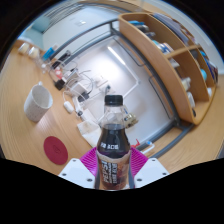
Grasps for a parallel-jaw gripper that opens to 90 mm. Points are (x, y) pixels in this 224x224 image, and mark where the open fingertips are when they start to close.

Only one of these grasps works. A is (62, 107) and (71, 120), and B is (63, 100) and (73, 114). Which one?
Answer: B

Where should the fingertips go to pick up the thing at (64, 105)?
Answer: [[63, 101], [72, 113]]

